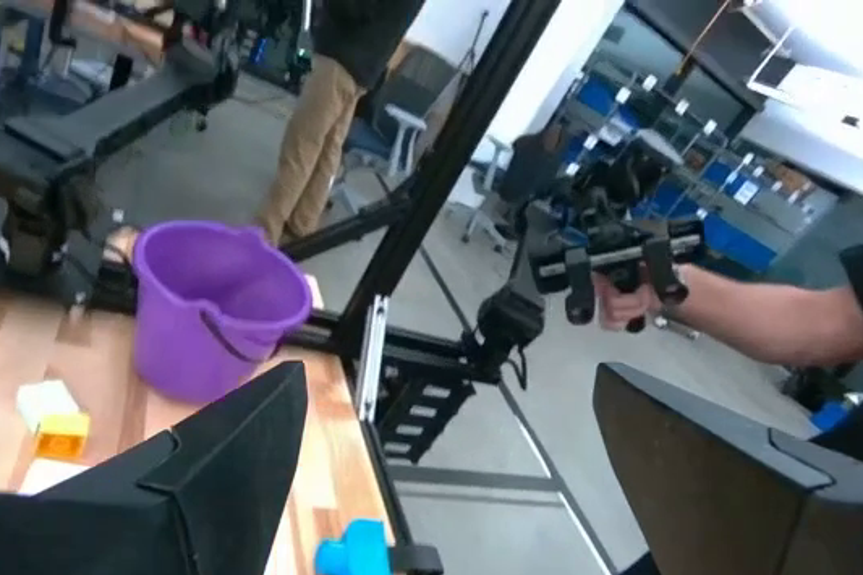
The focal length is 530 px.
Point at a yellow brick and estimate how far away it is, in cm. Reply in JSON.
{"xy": [62, 434], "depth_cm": 39.6}
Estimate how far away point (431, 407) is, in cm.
80.5
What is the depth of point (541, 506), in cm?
200.5
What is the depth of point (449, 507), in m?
1.769
